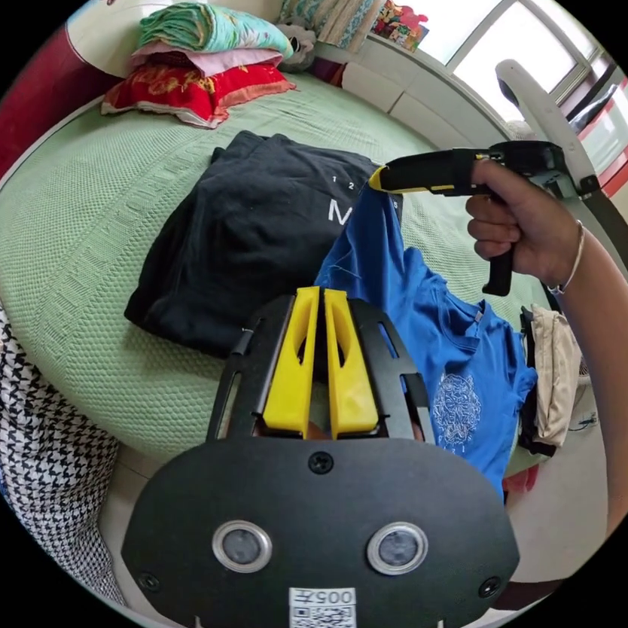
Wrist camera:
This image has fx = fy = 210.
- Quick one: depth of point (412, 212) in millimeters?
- roughly 411 millimeters
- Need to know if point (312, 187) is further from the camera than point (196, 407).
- yep
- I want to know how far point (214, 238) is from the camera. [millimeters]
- roughly 183 millimeters
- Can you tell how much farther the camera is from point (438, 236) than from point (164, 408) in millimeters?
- roughly 248 millimeters
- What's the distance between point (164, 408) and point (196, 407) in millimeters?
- roughly 36 millimeters
